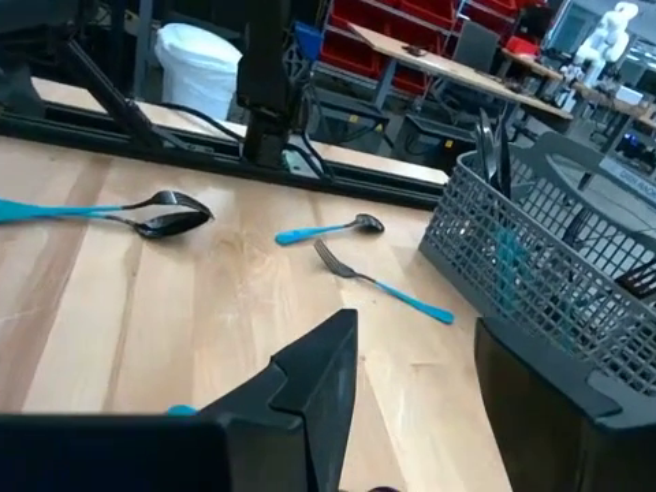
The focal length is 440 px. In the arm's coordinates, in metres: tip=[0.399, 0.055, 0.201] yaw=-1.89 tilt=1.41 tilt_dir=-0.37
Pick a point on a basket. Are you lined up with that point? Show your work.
Basket: pixel (581, 275)
Going straight down, the gripper lands: below the picture
Error right in the picture ≈ 0.219 m
Error up in the picture ≈ 0.264 m
Picture right, in the arm's axes = (cos(yaw), sin(yaw)) = (cos(-1.89), sin(-1.89)) = (-0.314, -0.949)
Picture up, in the arm's axes = (-sin(yaw), cos(yaw)) = (0.949, -0.314)
Move = error right × picture right + error up × picture up = 0.219 × (-0.314, -0.949) + 0.264 × (0.949, -0.314) = (0.182, -0.291) m
Target = tip + move = (0.399, 0.055) + (0.182, -0.291) = (0.581, -0.236) m
Length of the move = √(0.182² + (-0.291)²) = 0.343 m
Lined up (within 0.02 m)? 0.343 ≥ 0.02, so no
